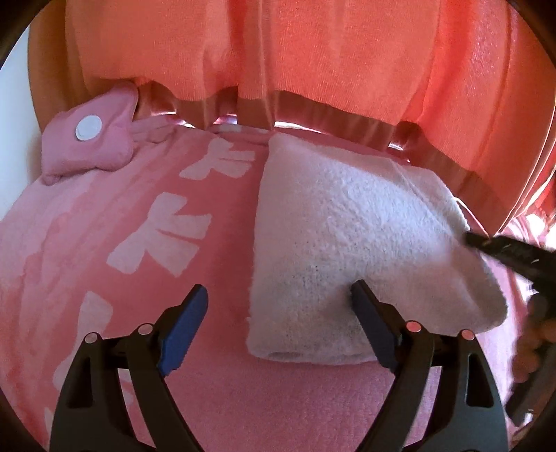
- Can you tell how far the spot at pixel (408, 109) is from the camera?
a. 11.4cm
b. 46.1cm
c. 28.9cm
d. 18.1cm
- c.
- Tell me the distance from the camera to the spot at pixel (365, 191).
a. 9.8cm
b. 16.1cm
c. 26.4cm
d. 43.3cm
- b.
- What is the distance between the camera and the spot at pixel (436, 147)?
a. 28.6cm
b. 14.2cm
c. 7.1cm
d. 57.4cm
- a.
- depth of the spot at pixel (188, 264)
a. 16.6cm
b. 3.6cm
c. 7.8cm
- a.
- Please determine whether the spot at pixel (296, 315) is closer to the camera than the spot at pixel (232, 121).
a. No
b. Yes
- b.
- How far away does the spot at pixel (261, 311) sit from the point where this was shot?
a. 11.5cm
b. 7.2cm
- a.
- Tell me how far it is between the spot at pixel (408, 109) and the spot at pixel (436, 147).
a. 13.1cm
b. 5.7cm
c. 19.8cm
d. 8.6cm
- d.
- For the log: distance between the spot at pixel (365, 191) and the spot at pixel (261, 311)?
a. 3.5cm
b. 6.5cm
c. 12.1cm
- c.
